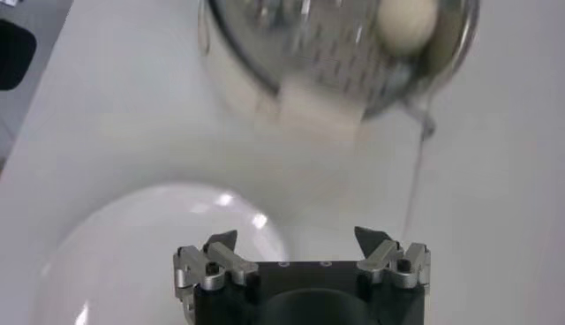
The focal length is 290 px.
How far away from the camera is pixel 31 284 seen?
335 mm

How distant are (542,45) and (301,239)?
53.8cm

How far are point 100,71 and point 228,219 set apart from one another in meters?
0.256

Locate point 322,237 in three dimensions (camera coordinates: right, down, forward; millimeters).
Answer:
(61, 112, 471)

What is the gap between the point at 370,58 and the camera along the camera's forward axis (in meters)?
0.343

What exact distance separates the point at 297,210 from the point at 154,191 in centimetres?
21.0

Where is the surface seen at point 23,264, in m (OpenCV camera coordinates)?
(-0.302, 0.112, 0.333)

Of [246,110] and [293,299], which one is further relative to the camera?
[246,110]

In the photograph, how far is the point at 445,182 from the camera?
0.500m

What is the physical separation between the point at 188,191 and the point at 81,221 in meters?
0.131

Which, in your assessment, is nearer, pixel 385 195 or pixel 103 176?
pixel 103 176

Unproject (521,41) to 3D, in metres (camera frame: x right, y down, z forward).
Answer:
(0.411, -0.219, 0.500)

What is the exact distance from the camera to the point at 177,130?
40.3 centimetres

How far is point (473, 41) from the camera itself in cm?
52.5

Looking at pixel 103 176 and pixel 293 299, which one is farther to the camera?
pixel 103 176

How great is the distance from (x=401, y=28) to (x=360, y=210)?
286 mm

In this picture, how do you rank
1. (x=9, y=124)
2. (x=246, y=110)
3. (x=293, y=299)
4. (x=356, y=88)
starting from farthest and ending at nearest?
1. (x=9, y=124)
2. (x=246, y=110)
3. (x=356, y=88)
4. (x=293, y=299)

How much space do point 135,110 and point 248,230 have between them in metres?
0.223

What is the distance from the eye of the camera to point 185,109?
40.9 centimetres

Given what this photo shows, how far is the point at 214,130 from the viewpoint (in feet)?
1.381

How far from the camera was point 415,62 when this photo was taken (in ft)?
1.172

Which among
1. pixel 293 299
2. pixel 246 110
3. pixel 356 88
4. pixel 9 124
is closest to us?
pixel 293 299

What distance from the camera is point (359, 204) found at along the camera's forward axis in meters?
0.501
